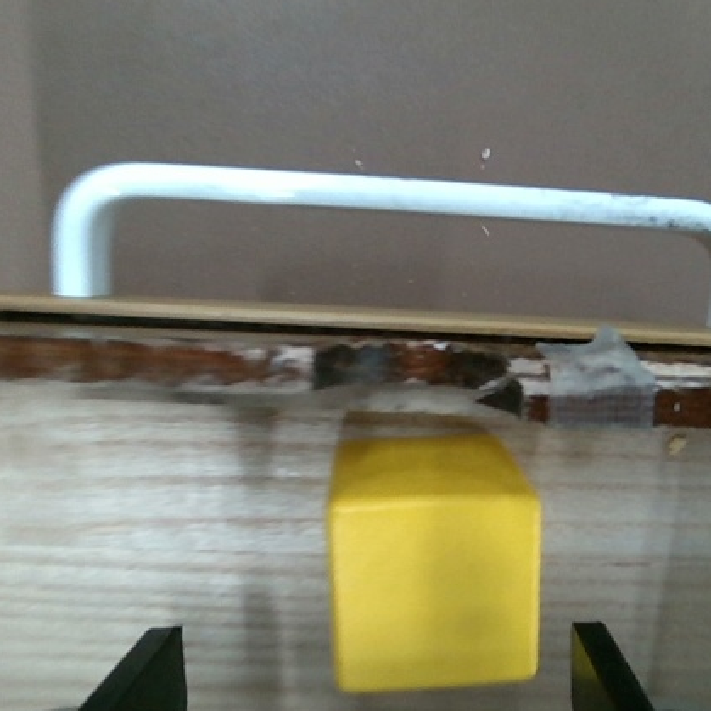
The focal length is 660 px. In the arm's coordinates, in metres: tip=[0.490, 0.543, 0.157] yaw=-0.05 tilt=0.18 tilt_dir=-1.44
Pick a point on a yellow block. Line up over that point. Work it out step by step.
Yellow block: pixel (435, 521)
Spot straight below the gripper: (378, 635)
Gap right in the image ≈ 0.014 m
Gap up in the image ≈ 0.038 m
Image right, in the arm's axes = (cos(yaw), sin(yaw)) = (cos(-0.05), sin(-0.05)) = (0.999, -0.050)
Image up, in the arm's axes = (-sin(yaw), cos(yaw)) = (0.050, 0.999)
Move = gap right × image right + gap up × image up = 0.014 × (0.999, -0.050) + 0.038 × (0.050, 0.999) = (0.016, 0.037) m
New position = tip + move = (0.490, 0.543) + (0.016, 0.037) = (0.506, 0.580) m
Length of the move = √(0.016² + 0.037²) = 0.040 m
Lined up already (within 0.02 m)? 0.040 ≥ 0.02, so no
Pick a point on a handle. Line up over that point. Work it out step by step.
Handle: pixel (83, 223)
Spot straight below the gripper: (378, 635)
Gap right in the image ≈ -0.062 m
Gap up in the image ≈ 0.100 m
Image right, in the arm's axes = (cos(yaw), sin(yaw)) = (cos(-0.05), sin(-0.05)) = (0.999, -0.050)
Image up, in the arm's axes = (-sin(yaw), cos(yaw)) = (0.050, 0.999)
Move = gap right × image right + gap up × image up = -0.062 × (0.999, -0.050) + 0.100 × (0.050, 0.999) = (-0.057, 0.103) m
New position = tip + move = (0.490, 0.543) + (-0.057, 0.103) = (0.433, 0.646) m
Length of the move = √((-0.057)² + 0.103²) = 0.118 m
Lined up already (within 0.02 m)? 0.118 ≥ 0.02, so no
